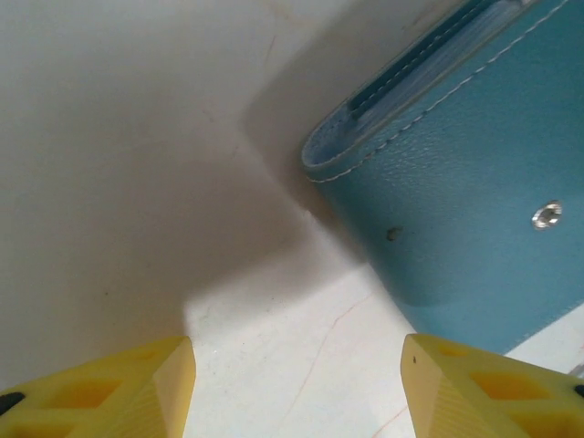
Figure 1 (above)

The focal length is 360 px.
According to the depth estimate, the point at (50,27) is 65 mm from the camera.
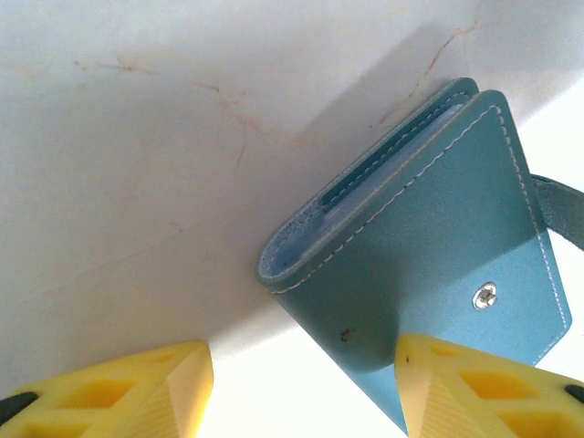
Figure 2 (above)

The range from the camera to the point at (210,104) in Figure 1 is 80 mm.
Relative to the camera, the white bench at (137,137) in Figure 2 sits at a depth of 70 mm.
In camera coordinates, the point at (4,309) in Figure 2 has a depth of 68 mm.
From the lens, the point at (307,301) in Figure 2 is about 79 mm away.
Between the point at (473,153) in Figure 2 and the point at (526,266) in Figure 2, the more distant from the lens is the point at (526,266) in Figure 2.
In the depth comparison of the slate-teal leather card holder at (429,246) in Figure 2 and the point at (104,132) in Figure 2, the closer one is the point at (104,132) in Figure 2.
